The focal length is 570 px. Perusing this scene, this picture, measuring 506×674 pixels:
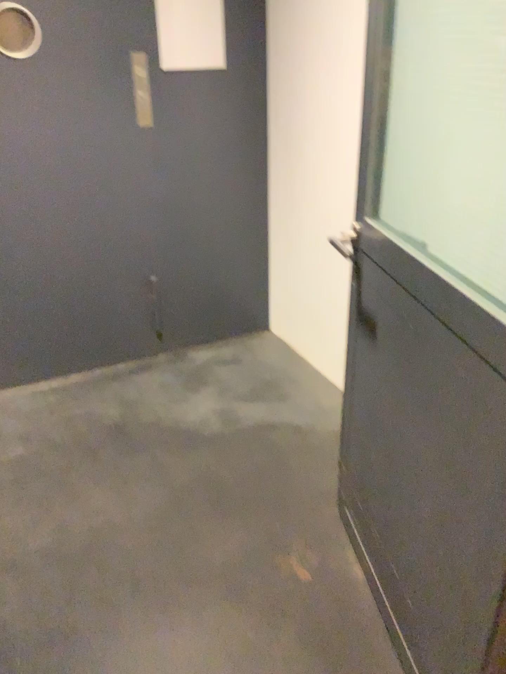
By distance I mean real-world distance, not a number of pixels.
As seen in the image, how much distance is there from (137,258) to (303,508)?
1476 millimetres

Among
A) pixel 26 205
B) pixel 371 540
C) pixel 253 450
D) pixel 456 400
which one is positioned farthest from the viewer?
pixel 26 205

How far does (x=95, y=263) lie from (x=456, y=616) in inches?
85.1

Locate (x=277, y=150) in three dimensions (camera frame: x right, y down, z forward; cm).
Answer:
(12, -88, 277)

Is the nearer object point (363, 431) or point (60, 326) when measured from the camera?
point (363, 431)

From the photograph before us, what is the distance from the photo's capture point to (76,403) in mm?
2646

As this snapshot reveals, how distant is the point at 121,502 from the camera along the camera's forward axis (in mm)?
2031

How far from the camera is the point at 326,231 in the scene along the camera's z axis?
8.27 feet

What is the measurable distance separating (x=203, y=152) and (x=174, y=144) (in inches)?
5.9

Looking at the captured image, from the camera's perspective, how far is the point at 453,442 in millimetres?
1052

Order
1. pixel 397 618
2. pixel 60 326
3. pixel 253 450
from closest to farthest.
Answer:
pixel 397 618, pixel 253 450, pixel 60 326

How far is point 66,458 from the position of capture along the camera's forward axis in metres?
2.27

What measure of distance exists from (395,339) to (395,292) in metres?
0.11

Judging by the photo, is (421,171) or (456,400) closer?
(456,400)

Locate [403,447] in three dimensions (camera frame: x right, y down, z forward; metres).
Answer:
(0.35, 0.27, 1.30)

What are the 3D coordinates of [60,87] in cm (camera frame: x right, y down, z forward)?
(-80, -101, 236)

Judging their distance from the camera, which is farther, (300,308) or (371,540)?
(300,308)

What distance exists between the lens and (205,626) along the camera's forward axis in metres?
1.57

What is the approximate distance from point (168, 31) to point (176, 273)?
111 centimetres

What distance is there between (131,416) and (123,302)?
626mm

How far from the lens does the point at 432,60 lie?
104 cm

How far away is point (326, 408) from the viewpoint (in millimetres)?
2574

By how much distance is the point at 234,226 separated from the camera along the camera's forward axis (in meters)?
2.95
